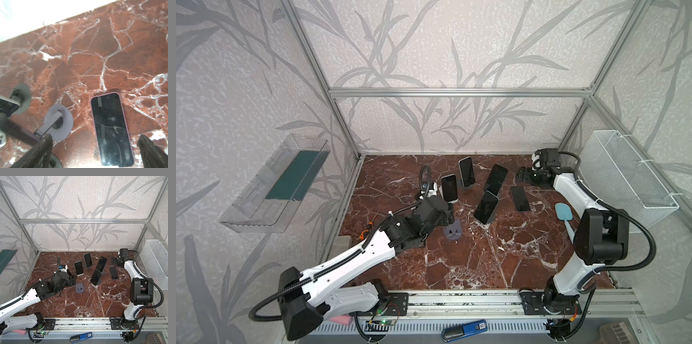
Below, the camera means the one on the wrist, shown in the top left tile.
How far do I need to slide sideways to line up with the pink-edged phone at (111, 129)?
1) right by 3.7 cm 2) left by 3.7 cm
1) right by 3.7 cm
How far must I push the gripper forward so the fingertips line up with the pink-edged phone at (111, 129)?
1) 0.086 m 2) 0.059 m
1) 0.086 m
